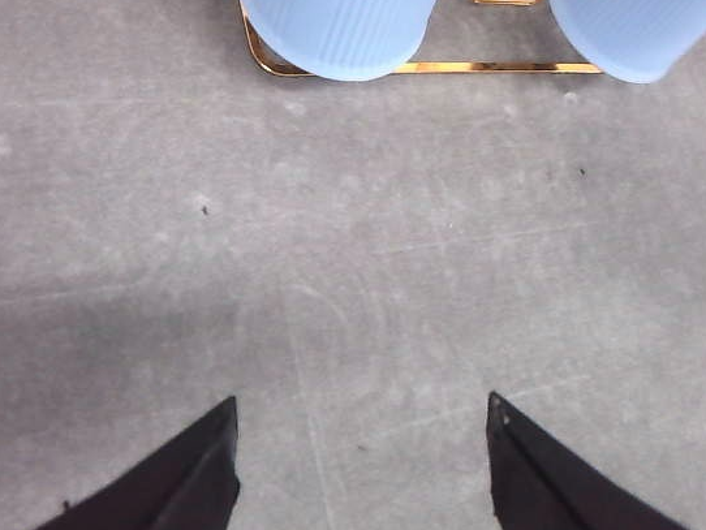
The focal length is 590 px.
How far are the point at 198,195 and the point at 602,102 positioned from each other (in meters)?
0.26

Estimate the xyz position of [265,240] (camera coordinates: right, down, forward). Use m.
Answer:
(-0.039, -0.011, 0.265)

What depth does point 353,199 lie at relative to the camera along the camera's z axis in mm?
287

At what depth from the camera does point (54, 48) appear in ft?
0.84

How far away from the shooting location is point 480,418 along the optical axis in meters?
0.28

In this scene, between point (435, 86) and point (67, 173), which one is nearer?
point (67, 173)

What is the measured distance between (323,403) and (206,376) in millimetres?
51

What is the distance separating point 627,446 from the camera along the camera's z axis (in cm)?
30.4

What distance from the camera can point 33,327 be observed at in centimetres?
22.3

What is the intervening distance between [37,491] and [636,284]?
308 millimetres

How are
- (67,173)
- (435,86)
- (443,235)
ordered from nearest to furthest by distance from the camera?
(67,173) < (443,235) < (435,86)

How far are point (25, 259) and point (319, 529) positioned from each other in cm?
15.6

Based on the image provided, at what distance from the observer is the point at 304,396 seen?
0.827ft

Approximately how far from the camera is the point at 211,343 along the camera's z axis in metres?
0.24

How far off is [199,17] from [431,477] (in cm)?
23.8

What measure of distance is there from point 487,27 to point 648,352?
207 millimetres

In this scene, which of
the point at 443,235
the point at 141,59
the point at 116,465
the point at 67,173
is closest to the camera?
the point at 116,465

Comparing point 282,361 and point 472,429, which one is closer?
point 282,361

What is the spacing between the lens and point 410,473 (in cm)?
25.9

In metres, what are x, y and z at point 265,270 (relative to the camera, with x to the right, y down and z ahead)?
(-0.039, 0.002, 0.261)

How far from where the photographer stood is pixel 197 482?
9.7cm

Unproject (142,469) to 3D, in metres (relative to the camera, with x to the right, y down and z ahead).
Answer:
(-0.034, 0.033, 0.095)

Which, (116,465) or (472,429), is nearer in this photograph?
(116,465)
